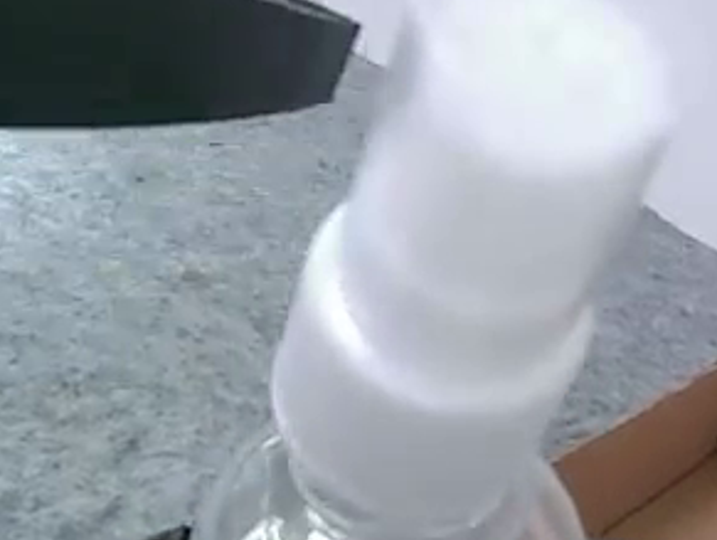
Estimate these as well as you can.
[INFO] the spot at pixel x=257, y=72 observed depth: 11.1 centimeters.
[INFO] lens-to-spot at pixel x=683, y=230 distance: 53.3 centimeters.
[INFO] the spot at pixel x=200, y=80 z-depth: 10.5 centimeters.
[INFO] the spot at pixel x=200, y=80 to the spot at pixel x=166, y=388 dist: 25.3 centimeters.
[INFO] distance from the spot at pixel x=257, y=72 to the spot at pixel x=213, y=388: 25.1 centimeters.
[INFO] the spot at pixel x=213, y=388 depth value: 35.3 centimeters.
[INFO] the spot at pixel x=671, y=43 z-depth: 51.9 centimeters.
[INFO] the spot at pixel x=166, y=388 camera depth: 34.8 centimeters.
